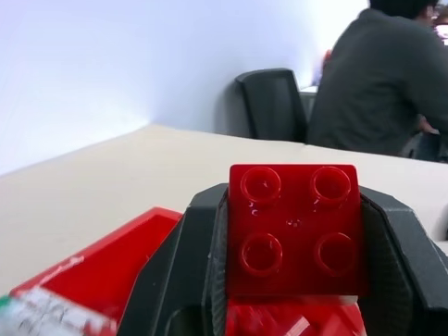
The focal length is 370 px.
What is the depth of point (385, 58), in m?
0.894
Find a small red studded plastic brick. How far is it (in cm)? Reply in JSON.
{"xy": [292, 229], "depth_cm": 8.6}
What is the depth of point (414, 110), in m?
0.954
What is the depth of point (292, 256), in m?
0.084
